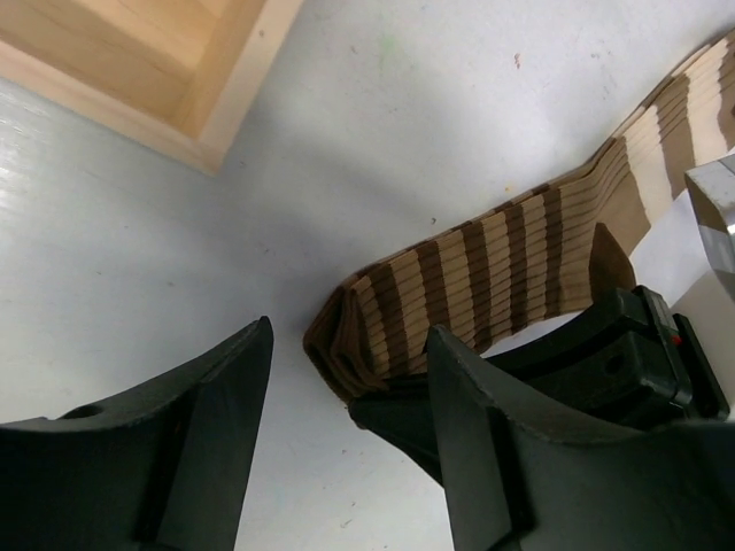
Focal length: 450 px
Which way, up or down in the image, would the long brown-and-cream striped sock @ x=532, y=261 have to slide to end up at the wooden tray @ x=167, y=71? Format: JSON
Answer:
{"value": "up"}
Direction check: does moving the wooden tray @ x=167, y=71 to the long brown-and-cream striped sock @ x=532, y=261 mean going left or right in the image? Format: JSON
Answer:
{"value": "right"}
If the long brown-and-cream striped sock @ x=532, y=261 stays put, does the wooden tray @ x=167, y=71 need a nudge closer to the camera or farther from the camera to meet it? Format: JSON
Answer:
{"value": "farther"}
